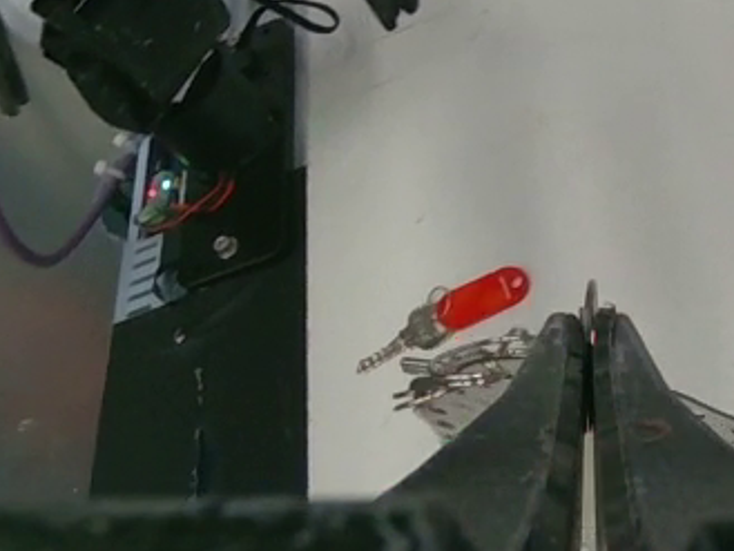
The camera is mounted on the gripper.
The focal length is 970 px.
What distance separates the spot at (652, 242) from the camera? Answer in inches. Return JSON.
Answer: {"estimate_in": 17.7}
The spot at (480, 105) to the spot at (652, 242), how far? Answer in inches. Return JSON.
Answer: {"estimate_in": 5.9}
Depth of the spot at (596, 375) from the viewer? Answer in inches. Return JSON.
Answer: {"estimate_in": 4.5}
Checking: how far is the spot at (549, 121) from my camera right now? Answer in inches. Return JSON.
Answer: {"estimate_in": 20.5}
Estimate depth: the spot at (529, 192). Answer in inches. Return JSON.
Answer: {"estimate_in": 19.8}
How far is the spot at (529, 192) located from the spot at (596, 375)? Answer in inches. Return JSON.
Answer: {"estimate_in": 15.7}
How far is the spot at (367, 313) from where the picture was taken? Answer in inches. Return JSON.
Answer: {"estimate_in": 20.3}
